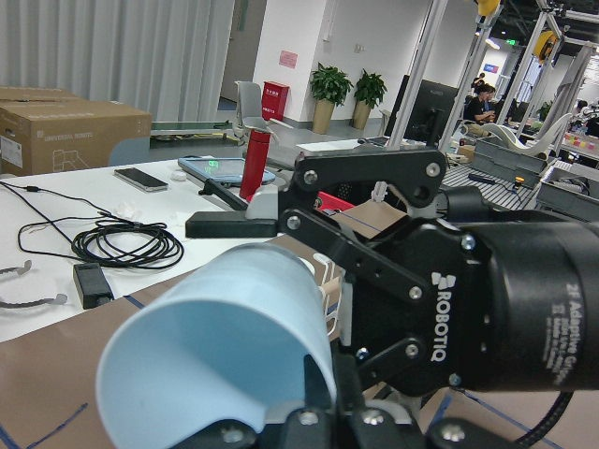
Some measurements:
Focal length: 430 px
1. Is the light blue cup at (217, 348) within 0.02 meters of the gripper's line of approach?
No
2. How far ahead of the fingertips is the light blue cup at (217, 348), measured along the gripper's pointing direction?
2.9 centimeters
